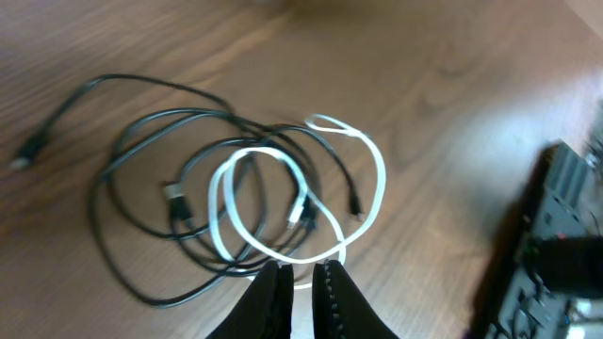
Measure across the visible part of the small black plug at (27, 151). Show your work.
Real size ≈ 3.4 cm
Endpoints: (15, 168), (42, 133)
Apparent size = √((42 − 15)² + (168 − 133)²) = 44 px
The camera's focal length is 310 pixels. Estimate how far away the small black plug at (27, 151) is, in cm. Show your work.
Distance = focal length × real size ÷ apparent size = 310 × 3.4 ÷ 44 = 24.0 cm
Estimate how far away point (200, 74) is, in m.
0.315
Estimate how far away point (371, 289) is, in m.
0.309
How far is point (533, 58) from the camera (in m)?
0.516
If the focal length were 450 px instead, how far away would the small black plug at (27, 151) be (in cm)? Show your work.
Distance = focal length × real size ÷ apparent size = 450 × 3.4 ÷ 44 = 34.8 cm
